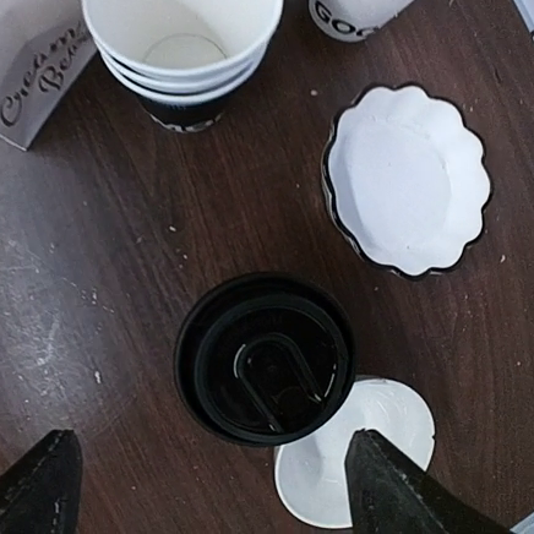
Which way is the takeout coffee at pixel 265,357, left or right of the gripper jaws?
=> right
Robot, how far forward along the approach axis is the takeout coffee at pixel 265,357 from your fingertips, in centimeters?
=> about 7.9 centimeters
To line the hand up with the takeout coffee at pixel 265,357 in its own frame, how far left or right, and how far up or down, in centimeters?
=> 2.4 centimeters right; 3.3 centimeters down
